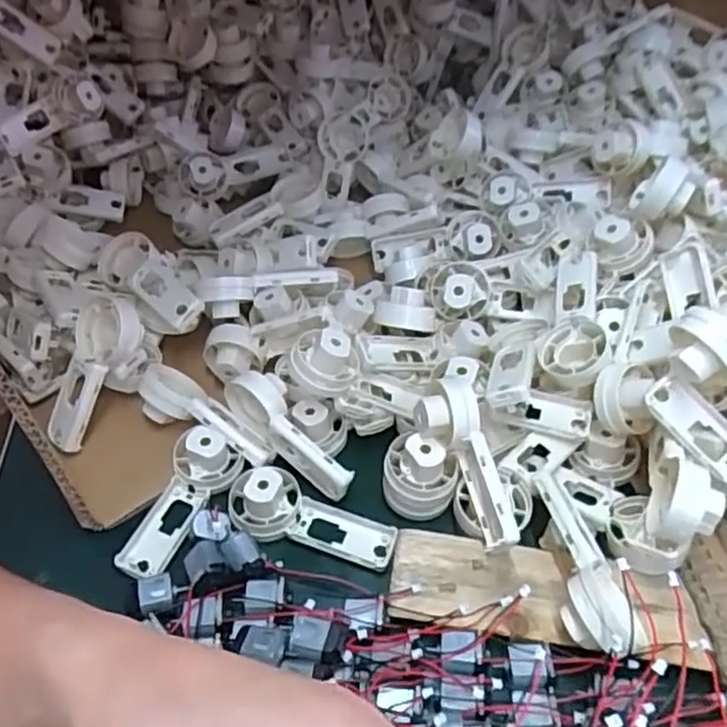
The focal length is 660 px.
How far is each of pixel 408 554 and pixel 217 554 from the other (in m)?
0.10

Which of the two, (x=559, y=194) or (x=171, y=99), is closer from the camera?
(x=559, y=194)

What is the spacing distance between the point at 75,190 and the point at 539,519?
0.43m

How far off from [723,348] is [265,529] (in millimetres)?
244

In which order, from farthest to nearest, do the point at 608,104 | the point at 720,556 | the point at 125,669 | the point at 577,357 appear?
the point at 608,104 > the point at 577,357 > the point at 720,556 > the point at 125,669

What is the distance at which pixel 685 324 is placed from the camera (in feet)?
1.07

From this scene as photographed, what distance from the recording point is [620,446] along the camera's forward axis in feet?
1.24

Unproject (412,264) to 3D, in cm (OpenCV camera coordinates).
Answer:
(3.4, -6.9, 46.2)

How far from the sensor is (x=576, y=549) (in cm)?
31.6

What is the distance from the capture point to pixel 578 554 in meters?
0.31

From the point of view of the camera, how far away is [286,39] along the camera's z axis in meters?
0.62

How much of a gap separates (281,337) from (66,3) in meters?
0.34

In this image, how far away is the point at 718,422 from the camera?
33.9cm

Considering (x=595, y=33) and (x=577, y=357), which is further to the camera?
(x=595, y=33)

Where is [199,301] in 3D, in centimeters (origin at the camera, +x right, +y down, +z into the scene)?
(-10.1, -3.8, 40.5)

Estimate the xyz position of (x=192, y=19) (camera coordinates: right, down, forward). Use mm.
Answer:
(-145, -292, 557)

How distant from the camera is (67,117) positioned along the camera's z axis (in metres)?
0.52

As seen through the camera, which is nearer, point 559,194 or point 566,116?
point 559,194

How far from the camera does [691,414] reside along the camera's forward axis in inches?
13.40

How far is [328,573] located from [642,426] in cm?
18.9

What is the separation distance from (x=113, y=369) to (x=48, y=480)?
7.3cm

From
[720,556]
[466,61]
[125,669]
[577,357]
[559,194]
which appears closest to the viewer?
[125,669]

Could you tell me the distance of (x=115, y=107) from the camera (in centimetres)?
55.5
